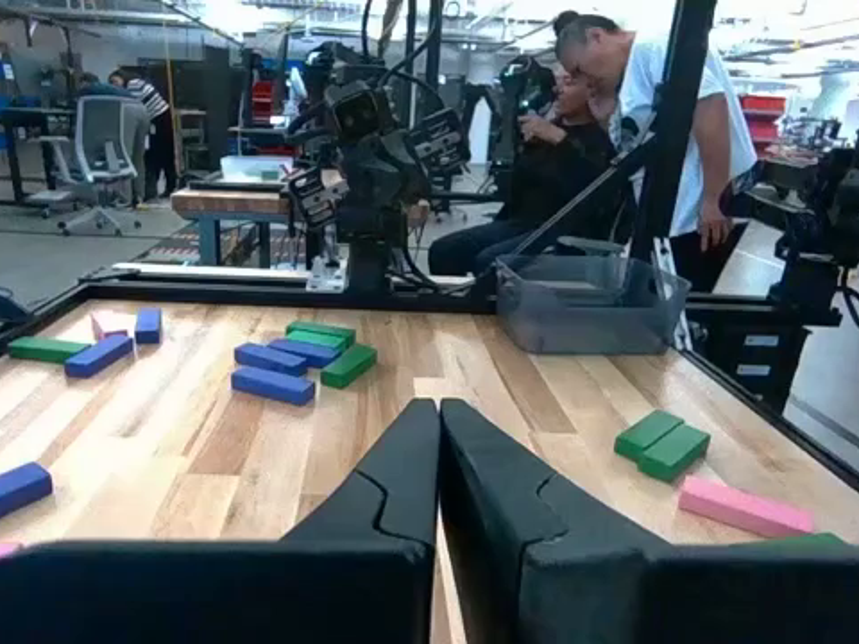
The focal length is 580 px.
Query: In the camera image, does the pink block seen at [716, 501] fail to be on the gripper's left?
Result: yes
Query: Before grasping, the arm should get the pink block seen at [716, 501] into the image centre. Should the camera yaw right or left?
Result: right
